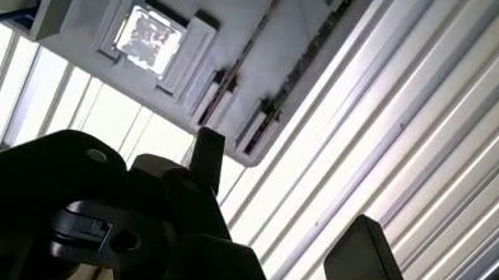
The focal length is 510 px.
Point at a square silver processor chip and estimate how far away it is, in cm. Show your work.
Location: (149, 38)
Edges: (123, 24), (174, 54)
Apparent size = √((174 − 123)² + (54 − 24)²) = 59 px
Actual size ≈ 3.6 cm
Distance = focal length × actual size / apparent size = 510 × 3.6 / 59 = 31.1 cm
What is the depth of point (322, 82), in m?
0.342
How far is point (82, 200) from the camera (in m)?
0.092
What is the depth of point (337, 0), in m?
0.292
